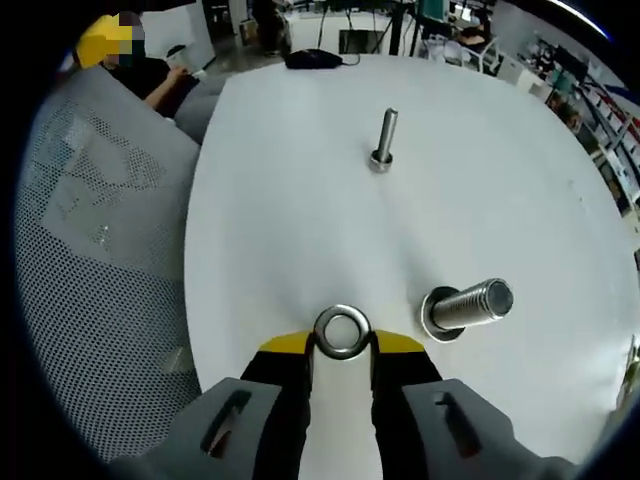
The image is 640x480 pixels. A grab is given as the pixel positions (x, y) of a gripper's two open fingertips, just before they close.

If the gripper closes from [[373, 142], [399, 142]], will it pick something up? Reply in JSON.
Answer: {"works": true}

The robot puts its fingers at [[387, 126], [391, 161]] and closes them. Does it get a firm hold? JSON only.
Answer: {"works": true}

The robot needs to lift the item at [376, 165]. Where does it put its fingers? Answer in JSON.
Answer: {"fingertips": [[360, 132], [412, 151]]}

